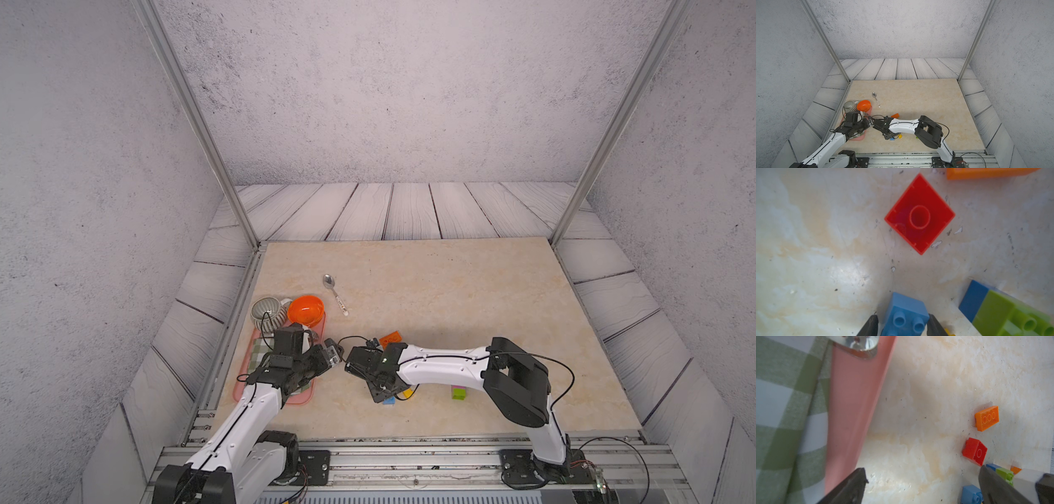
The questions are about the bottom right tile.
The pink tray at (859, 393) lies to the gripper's left.
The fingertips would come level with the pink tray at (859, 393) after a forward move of 45 mm.
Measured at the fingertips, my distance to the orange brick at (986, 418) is 182 mm.
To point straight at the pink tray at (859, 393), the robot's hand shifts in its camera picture up.
